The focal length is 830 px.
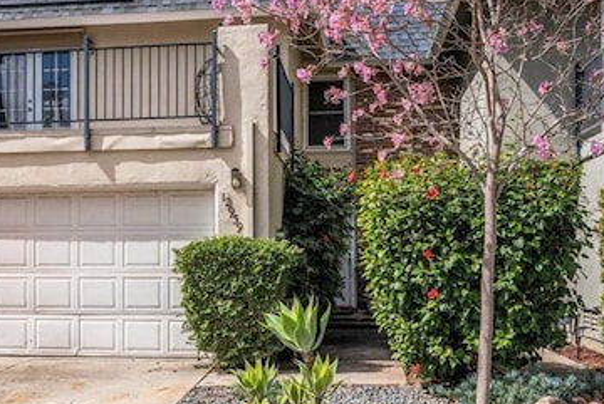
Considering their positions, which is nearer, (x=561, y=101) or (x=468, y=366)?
(x=468, y=366)

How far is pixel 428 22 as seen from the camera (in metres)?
6.15

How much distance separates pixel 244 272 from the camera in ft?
29.6

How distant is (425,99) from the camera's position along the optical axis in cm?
623

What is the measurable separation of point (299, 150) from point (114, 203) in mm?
4314

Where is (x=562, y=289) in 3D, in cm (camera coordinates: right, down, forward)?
(237, 79, 786)

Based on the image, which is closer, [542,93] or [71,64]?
[542,93]

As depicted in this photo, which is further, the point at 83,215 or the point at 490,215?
the point at 83,215

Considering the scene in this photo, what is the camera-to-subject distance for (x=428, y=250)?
7.81 meters

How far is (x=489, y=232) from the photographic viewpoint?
5636 mm

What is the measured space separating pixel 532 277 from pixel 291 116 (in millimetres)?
5569

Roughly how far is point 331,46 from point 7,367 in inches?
222

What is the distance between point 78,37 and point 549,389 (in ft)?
30.6

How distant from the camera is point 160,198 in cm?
1048

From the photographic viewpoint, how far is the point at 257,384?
629cm

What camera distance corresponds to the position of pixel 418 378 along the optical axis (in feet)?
26.9

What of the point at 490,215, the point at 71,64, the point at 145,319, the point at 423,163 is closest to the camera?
the point at 490,215

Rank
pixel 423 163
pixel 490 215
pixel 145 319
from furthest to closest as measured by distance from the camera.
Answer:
pixel 145 319 > pixel 423 163 > pixel 490 215

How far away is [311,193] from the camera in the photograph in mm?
11498

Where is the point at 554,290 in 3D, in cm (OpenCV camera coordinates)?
(229, 81, 783)

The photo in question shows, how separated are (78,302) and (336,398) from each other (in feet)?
14.1

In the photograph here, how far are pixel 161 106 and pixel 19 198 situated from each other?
274 cm

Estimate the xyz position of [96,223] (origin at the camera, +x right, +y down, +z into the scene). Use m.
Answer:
(-2.64, 0.28, 10.52)
